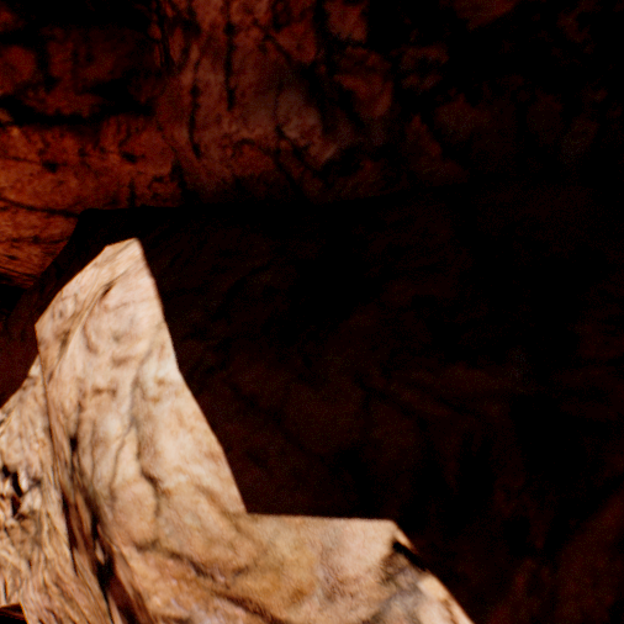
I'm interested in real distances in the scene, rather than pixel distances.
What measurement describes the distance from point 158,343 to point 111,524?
1.99 m

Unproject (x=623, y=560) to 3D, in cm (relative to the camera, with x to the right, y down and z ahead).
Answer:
(219, 174, 278)

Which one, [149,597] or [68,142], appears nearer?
[149,597]

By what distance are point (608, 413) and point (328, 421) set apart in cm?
210

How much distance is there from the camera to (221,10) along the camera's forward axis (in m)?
4.13

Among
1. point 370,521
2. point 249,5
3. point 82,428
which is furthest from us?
point 82,428

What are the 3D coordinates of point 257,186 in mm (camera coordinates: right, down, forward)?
(-734, -1701, 5295)

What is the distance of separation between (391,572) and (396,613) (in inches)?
13.0

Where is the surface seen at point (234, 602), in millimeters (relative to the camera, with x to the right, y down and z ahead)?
(-715, 2719, 3860)

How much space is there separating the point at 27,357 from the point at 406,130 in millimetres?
7684

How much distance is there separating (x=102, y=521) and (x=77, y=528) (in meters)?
1.25

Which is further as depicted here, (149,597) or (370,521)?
(149,597)

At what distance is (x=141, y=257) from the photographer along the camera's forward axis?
5599 millimetres

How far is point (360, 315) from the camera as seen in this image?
385 centimetres

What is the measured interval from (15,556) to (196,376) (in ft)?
17.8

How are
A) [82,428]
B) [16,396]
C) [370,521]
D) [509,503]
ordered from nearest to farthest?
1. [509,503]
2. [370,521]
3. [82,428]
4. [16,396]

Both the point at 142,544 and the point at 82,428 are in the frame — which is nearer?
the point at 142,544

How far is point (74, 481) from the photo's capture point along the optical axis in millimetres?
5199

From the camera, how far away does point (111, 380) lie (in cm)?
475

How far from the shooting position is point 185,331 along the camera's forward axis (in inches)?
174

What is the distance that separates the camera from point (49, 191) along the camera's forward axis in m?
6.02

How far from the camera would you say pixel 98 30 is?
16.6 ft

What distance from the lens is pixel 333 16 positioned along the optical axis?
4006 mm
